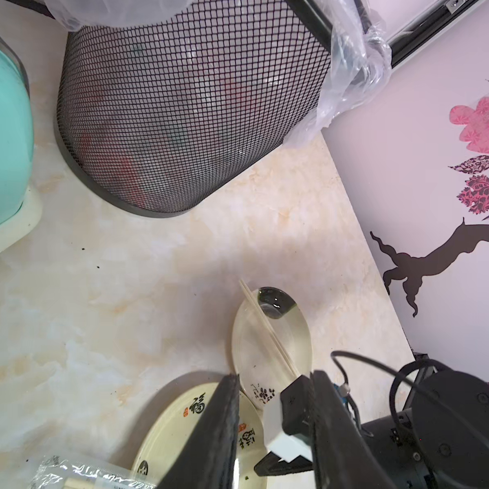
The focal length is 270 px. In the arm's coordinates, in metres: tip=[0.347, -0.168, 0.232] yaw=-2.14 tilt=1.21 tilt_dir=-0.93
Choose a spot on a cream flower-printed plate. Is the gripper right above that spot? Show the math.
Cream flower-printed plate: pixel (164, 442)
Going straight down, the gripper lands at: (94, 414)
Offset right in the image ≈ 0.064 m
Offset up in the image ≈ -0.020 m
Image right, in the arm's axes = (cos(yaw), sin(yaw)) = (cos(-2.14), sin(-2.14)) = (-0.539, -0.842)
Image up, in the arm's axes = (-sin(yaw), cos(yaw)) = (0.842, -0.539)
Move = offset right * image right + offset up * image up = 0.064 * (-0.539, -0.842) + (-0.020) * (0.842, -0.539) = (-0.051, -0.043) m
New position = tip + move = (0.347, -0.168) + (-0.051, -0.043) = (0.296, -0.211) m
Length of the move = sqrt((-0.051)^2 + (-0.043)^2) = 0.067 m
Lined up (within 0.02 m)? 0.067 >= 0.02, so no
